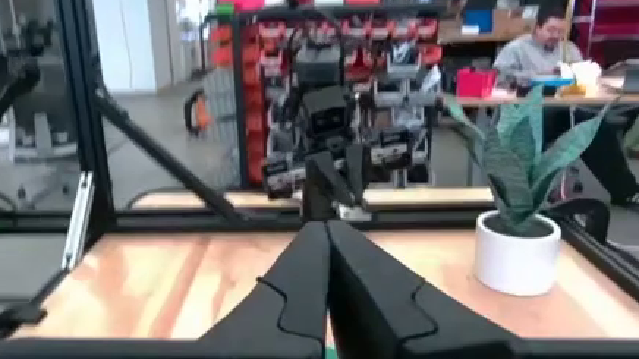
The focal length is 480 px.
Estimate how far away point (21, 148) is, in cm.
308.2
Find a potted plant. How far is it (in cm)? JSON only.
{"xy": [518, 235], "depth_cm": 58.3}
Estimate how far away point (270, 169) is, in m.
0.566
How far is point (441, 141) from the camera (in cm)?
361.5
